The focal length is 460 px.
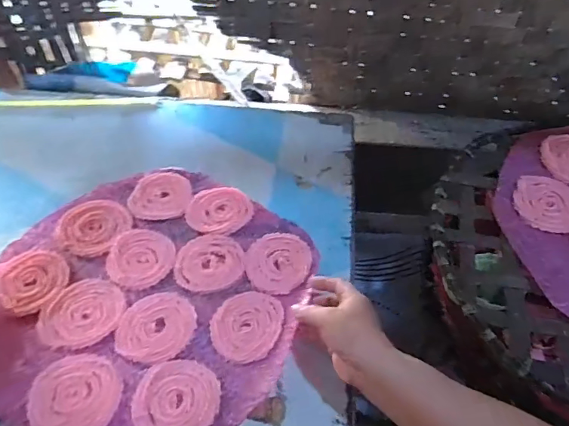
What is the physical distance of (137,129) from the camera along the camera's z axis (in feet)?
2.382

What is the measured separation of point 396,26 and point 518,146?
1.297ft

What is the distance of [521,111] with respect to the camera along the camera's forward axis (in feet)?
2.974

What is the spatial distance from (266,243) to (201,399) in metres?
0.192

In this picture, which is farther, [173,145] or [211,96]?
[211,96]

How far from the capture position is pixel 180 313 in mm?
519

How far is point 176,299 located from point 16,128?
15.79 inches

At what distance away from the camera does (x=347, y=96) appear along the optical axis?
0.958 m

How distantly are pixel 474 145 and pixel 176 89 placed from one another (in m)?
0.703

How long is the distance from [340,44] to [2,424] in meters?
0.756

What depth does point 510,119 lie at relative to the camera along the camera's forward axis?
92.4 centimetres

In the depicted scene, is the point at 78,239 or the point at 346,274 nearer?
the point at 346,274

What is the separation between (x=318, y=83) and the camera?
3.094 feet

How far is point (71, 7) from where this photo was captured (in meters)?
0.917

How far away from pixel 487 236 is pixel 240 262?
284 mm

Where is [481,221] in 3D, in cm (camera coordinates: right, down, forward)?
(21.4, 0.9, 47.1)

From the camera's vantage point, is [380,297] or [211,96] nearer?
[380,297]

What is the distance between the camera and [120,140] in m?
0.716

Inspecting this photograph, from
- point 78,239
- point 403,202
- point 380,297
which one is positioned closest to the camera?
point 78,239

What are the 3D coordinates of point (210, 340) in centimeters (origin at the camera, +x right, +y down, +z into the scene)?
(-7.5, 13.5, 49.8)

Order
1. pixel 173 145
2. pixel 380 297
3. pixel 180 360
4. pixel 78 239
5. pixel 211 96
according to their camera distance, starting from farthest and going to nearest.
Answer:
pixel 211 96 → pixel 380 297 → pixel 173 145 → pixel 78 239 → pixel 180 360

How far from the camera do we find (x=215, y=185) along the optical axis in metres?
0.636

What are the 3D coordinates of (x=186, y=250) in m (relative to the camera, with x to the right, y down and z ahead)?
(-0.114, 0.046, 0.573)
